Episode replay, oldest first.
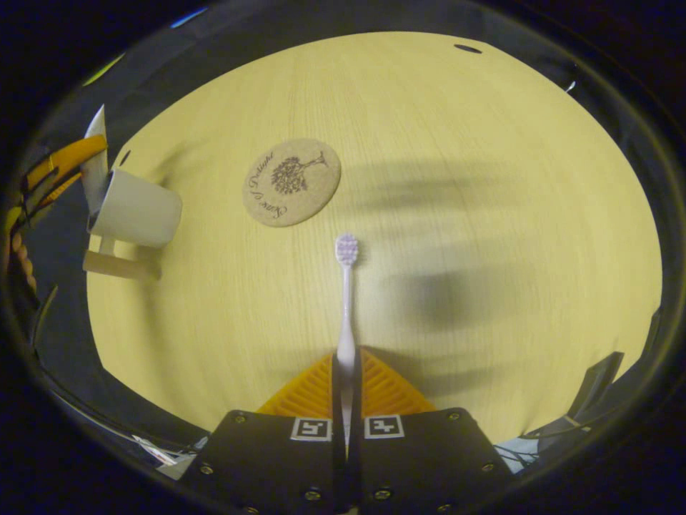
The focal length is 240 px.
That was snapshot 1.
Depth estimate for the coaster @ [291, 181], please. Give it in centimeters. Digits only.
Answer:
21
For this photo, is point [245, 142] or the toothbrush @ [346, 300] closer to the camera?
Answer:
toothbrush @ [346, 300]
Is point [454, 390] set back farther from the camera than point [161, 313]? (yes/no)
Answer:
no
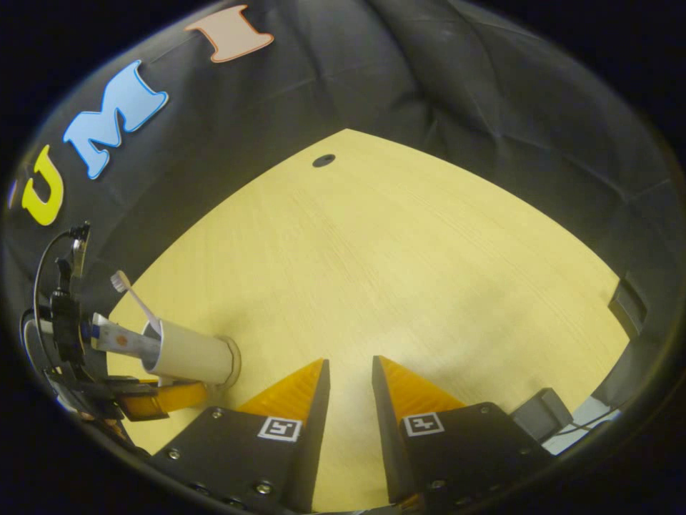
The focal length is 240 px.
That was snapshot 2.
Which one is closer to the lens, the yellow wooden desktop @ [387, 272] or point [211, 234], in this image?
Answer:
yellow wooden desktop @ [387, 272]
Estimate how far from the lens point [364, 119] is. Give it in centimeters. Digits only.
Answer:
55
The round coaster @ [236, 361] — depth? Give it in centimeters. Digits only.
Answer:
24
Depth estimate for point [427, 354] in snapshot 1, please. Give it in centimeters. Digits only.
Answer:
15
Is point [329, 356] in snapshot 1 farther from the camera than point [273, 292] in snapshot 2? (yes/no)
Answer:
no
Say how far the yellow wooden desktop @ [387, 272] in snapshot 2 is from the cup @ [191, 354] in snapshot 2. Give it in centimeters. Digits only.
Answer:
23
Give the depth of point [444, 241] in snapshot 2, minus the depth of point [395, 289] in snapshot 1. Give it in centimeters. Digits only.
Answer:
8
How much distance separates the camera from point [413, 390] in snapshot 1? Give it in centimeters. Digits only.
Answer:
10
